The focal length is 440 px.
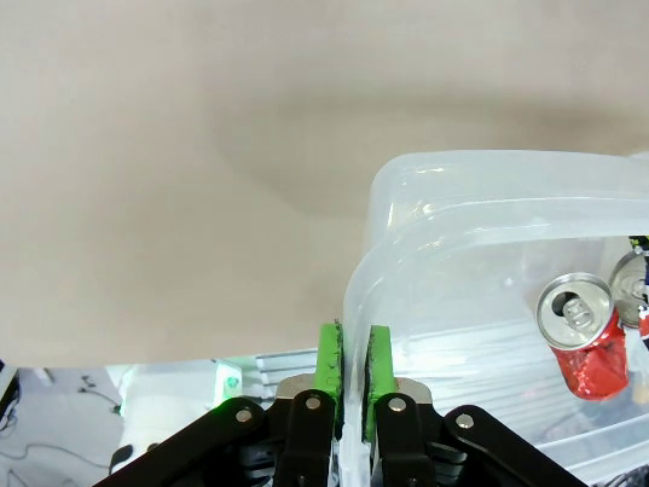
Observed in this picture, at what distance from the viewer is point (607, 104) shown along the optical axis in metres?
0.31

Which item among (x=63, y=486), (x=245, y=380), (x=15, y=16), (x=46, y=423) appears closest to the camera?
(x=15, y=16)

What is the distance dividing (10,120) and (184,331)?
251 millimetres

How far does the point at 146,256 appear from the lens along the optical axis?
1.171ft

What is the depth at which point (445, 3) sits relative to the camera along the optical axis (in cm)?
26.7

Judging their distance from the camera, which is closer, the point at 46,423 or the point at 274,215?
the point at 274,215

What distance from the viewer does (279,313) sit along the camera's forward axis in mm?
394

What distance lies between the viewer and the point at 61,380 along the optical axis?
1.63 metres

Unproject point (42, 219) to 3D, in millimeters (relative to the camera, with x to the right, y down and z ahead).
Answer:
(-248, -22, 331)

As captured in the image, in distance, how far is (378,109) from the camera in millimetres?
306

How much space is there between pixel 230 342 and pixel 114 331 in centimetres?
12.0

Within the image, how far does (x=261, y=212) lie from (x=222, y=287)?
8.2 cm

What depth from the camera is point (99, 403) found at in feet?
5.60

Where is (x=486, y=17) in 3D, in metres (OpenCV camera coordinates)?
(0.116, -0.163, 0.272)

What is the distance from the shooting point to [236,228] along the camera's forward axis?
1.142ft

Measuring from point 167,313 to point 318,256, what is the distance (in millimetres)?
153

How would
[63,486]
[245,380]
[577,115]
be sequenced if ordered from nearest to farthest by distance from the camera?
[577,115] → [245,380] → [63,486]

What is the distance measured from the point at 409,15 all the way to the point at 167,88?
0.18m

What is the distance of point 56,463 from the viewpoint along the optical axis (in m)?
1.97

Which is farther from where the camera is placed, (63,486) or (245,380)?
(63,486)

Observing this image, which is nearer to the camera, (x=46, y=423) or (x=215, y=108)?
(x=215, y=108)

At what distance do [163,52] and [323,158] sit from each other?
0.464 ft

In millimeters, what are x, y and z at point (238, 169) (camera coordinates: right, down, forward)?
(-65, -56, 324)
